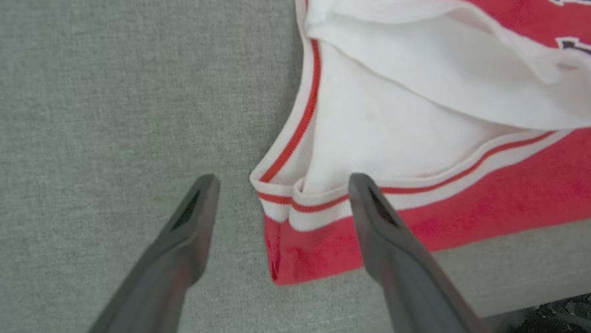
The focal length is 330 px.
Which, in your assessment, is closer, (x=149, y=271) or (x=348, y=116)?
(x=149, y=271)

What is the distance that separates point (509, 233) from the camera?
0.498 ft

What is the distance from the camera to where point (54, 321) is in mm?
127

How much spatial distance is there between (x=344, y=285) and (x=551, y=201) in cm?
9.8

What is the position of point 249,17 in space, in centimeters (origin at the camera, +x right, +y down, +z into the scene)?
(-1.7, -5.6, 11.8)

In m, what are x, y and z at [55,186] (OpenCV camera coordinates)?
(-0.088, 0.008, 0.115)

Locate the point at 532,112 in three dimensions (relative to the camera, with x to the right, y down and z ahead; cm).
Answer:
(9.6, -2.2, 13.4)

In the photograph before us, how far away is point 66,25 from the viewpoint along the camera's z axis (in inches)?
4.32

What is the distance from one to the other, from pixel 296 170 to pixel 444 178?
0.061m

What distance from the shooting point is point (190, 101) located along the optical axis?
119 millimetres

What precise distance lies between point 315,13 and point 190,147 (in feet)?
0.224

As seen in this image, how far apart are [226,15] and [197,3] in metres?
0.012

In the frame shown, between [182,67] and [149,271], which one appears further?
[182,67]

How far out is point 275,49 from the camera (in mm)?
122

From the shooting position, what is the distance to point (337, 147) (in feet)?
0.416

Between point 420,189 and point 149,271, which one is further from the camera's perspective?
point 420,189

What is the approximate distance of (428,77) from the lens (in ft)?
0.420

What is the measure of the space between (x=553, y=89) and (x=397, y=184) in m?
0.075

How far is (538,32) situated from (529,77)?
0.027 meters

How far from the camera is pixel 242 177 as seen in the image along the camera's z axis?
0.128m

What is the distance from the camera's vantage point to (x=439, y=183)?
13.6 centimetres
